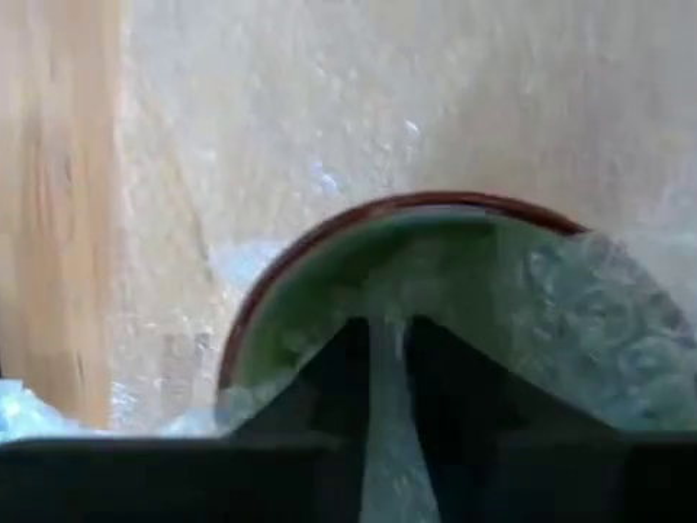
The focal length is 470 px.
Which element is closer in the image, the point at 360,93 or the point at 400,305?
the point at 400,305

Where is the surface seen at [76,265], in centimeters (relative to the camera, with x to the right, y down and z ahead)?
(-13.3, 0.2, 22.8)

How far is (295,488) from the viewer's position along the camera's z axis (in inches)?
1.36

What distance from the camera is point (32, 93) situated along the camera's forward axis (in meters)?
0.231

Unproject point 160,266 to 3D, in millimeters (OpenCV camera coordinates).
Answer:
(-85, 2, 213)

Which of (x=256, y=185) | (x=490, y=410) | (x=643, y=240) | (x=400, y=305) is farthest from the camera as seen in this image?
(x=256, y=185)

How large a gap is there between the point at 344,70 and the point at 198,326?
0.408 feet

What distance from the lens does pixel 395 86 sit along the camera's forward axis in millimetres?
180

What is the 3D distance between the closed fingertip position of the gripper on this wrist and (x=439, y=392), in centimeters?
3.0

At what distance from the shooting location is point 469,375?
0.245 feet

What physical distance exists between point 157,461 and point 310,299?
5.7cm

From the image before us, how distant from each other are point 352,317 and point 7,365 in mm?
231

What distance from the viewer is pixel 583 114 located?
0.162 m

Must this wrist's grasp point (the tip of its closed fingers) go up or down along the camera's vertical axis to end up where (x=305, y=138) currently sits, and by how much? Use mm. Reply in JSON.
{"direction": "up", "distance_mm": 69}

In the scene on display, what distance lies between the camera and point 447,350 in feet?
0.276

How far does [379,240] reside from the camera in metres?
0.087

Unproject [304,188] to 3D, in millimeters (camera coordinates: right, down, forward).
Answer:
(-18, -30, 192)

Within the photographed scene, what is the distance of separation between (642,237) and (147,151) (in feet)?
0.663

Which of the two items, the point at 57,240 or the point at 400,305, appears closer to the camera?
the point at 400,305

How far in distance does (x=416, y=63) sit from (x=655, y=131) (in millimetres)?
85

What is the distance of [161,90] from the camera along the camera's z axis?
0.689ft

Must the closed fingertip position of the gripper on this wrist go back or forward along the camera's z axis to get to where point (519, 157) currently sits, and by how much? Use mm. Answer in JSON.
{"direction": "forward", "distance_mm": 59}

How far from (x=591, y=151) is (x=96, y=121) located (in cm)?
21.3

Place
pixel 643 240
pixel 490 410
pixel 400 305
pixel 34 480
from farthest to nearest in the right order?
pixel 643 240
pixel 400 305
pixel 490 410
pixel 34 480

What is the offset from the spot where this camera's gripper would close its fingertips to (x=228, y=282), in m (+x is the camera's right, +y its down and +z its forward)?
(-0.061, -0.010, 0.094)

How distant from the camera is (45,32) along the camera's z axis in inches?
8.93

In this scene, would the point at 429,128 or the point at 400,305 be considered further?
the point at 429,128
